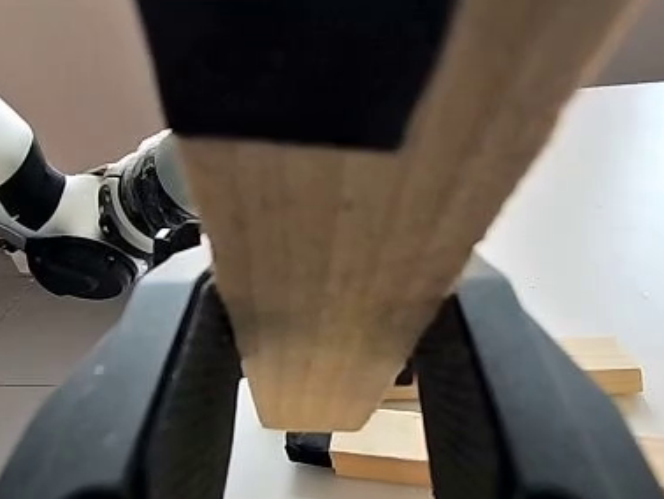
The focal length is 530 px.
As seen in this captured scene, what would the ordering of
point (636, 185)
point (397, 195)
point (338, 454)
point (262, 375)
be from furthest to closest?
1. point (636, 185)
2. point (338, 454)
3. point (262, 375)
4. point (397, 195)

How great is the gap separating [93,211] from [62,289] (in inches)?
2.58

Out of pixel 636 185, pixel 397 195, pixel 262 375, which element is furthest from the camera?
pixel 636 185

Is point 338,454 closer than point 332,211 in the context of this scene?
No

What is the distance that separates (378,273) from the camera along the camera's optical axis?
6.6cm

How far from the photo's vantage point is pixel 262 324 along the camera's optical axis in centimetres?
7.9

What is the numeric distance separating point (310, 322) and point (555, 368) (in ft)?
0.109

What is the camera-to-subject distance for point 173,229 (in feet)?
1.250

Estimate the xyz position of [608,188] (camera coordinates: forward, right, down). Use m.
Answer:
(0.521, 0.275, -0.060)

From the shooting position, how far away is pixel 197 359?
72mm

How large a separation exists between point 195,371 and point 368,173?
0.037 meters

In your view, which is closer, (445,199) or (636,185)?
(445,199)

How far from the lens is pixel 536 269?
0.435 metres

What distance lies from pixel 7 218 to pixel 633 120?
0.660 metres

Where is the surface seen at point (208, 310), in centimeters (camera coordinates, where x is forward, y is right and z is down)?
(7.7, -1.8, 0.9)

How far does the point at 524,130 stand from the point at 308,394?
8.0 centimetres

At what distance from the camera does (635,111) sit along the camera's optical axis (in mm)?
660

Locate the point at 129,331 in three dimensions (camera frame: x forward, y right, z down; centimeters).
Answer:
(7.1, -2.6, 1.1)

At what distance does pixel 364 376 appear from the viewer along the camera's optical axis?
10.0 centimetres

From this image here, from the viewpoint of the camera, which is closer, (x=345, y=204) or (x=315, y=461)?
(x=345, y=204)

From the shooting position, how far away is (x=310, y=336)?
0.082 metres

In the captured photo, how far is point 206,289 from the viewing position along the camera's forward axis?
0.259 ft
